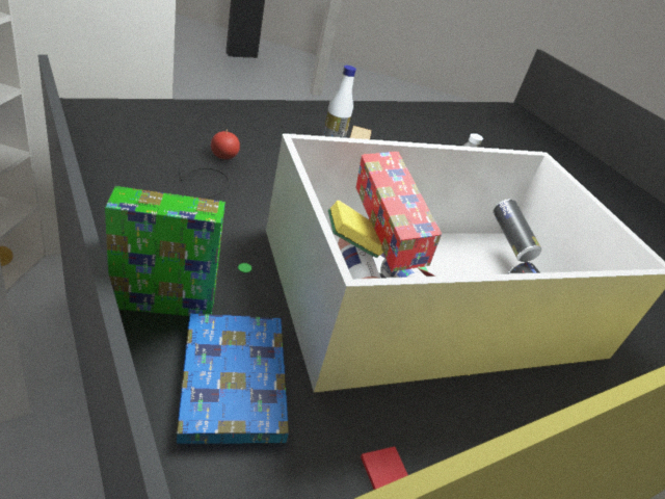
Q1. quick q: the spot at x=445, y=417 under 40 cm from the cam? Yes or no?
A1. no

Q2. How far into the scene is the can seen at x=516, y=231, counting from the camera?
A2. 108.8 cm

Q3. Quick one: depth of the box seen at x=397, y=211?
A3. 82.2 cm

Q4. Can you tell me whether the tile seen at x=383, y=467 or the spot at x=475, y=476 is closer to the camera?
A4. the spot at x=475, y=476

Q5. Camera-wise, the spot at x=285, y=217 or the spot at x=655, y=404, which is closer?
A5. the spot at x=655, y=404

